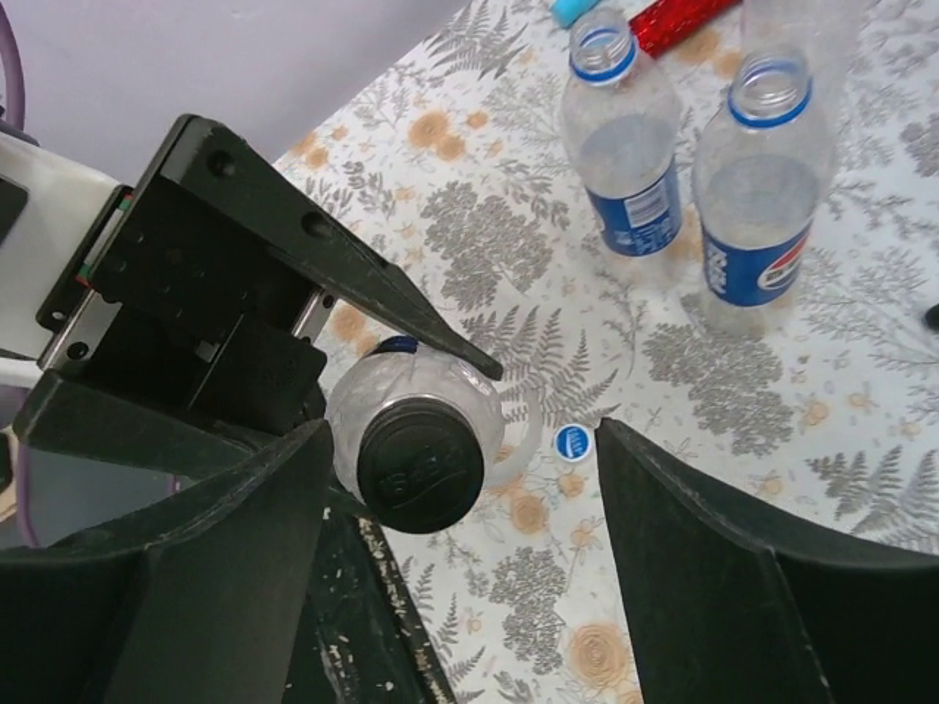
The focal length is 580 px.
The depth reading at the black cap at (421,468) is 14.5 cm.
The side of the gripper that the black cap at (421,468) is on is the left.
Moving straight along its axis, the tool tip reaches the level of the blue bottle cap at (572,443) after 14.4 cm.
